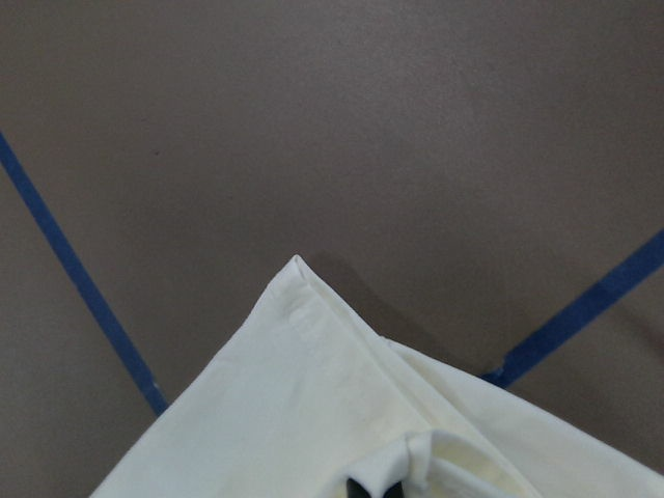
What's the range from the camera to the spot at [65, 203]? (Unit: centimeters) about 26.5 centimeters
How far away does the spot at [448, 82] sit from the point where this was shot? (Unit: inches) about 8.4 inches
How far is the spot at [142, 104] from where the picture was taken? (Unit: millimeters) about 259 millimeters
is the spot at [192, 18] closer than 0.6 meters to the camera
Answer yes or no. yes
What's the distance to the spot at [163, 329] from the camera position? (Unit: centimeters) about 23.8 centimeters
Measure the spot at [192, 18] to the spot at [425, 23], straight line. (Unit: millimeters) about 125 millimeters
